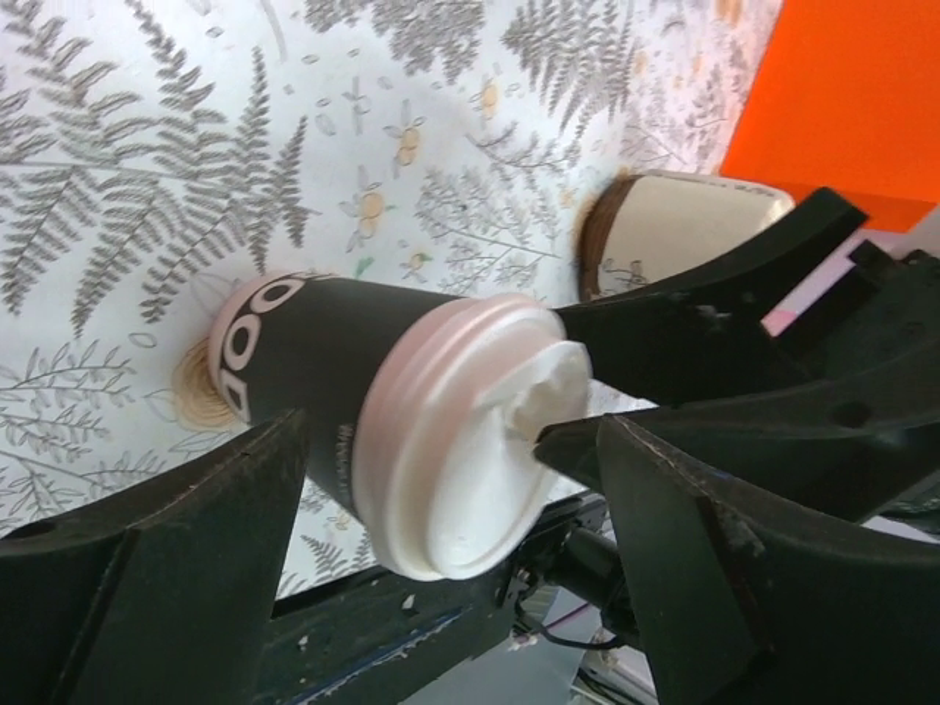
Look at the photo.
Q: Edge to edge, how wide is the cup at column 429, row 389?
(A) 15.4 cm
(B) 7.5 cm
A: B
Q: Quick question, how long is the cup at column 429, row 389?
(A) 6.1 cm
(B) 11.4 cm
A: B
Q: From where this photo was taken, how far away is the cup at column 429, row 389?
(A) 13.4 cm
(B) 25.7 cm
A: A
